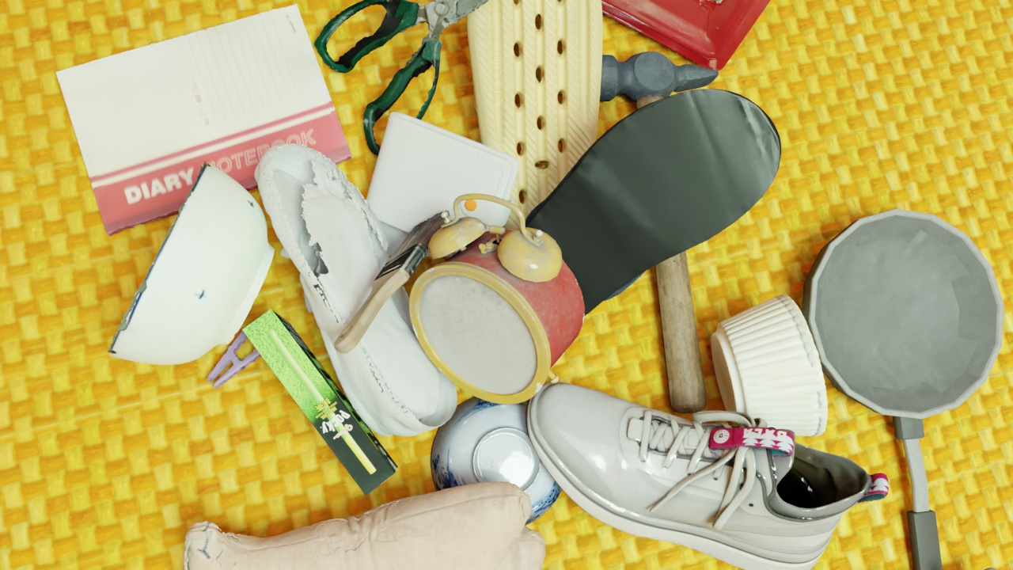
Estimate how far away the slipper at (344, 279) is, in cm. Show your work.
Edge pixels: (287, 144), (419, 433)
Actual size across the line of sight ~ 24.7 cm
Apparent size = sqrt((419 - 287)**2 + (433 - 144)**2) = 318 px
Focal length ~ 730 px
Depth = focal length * actual size / apparent size = 730 * 24.7 / 318 = 56.7 cm
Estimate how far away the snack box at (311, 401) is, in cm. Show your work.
Edge pixels: (258, 318), (383, 483)
Actual size across the line of sight ~ 15.8 cm
Apparent size = sqrt((383 - 258)**2 + (483 - 318)**2) = 207 px
Depth = focal length * actual size / apparent size = 730 * 15.8 / 207 = 55.7 cm
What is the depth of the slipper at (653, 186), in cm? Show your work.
Edge pixels: (559, 245), (767, 115)
Actual size across the line of sight ~ 19.4 cm
Apparent size = sqrt((767 - 559)**2 + (245 - 115)**2) = 245 px
Depth = focal length * actual size / apparent size = 730 * 19.4 / 245 = 57.8 cm
